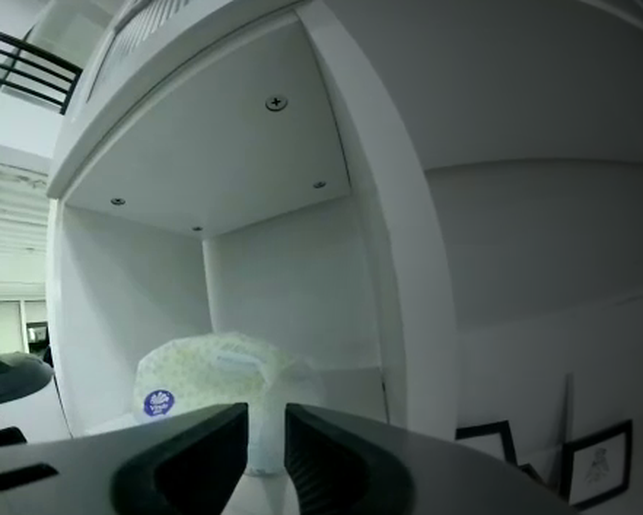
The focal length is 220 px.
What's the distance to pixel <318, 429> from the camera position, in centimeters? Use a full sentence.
In camera coordinates, pixel <318, 429> has a depth of 6.5 centimetres.

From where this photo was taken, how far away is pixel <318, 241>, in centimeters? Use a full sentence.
By my estimate, pixel <318, 241> is 30.9 centimetres from the camera.

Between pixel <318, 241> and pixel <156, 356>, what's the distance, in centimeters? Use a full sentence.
The direct distance between pixel <318, 241> and pixel <156, 356> works out to 24.0 centimetres.

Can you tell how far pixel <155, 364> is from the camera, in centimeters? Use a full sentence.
Seen from the camera, pixel <155, 364> lies at a depth of 12.0 centimetres.

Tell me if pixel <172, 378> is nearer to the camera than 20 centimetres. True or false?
True.

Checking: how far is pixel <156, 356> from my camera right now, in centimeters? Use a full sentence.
Pixel <156, 356> has a depth from the camera of 12.2 centimetres.

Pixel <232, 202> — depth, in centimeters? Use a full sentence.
By my estimate, pixel <232, 202> is 25.4 centimetres from the camera.

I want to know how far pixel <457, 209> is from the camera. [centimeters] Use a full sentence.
Pixel <457, 209> lies at roughly 29.6 centimetres from the camera.

